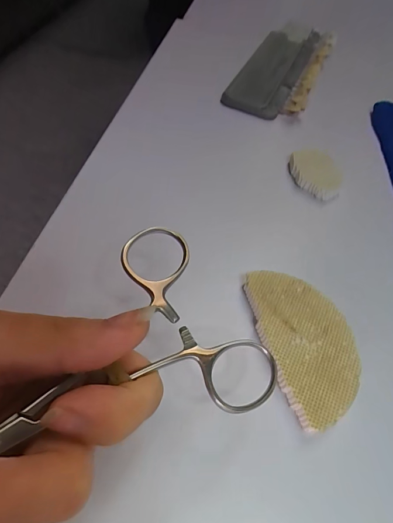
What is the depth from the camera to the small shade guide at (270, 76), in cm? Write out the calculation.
Opposite edges: (298, 24), (257, 116)
True size across the view ≈ 9.8 cm
Size in pixels = √((298 − 257)² + (116 − 24)²) = 101 px
Focal length ≈ 330 px
Distance = focal length × true size ÷ size in pixels = 330 × 9.8 ÷ 101 = 32.0 cm
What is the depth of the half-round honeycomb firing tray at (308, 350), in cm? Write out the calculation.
Opposite edges: (259, 271), (326, 429)
True size across the view ≈ 8.3 cm
Size in pixels = √((326 − 259)² + (429 − 271)²) = 172 px
Distance = focal length × true size ÷ size in pixels = 330 × 8.3 ÷ 172 = 15.9 cm
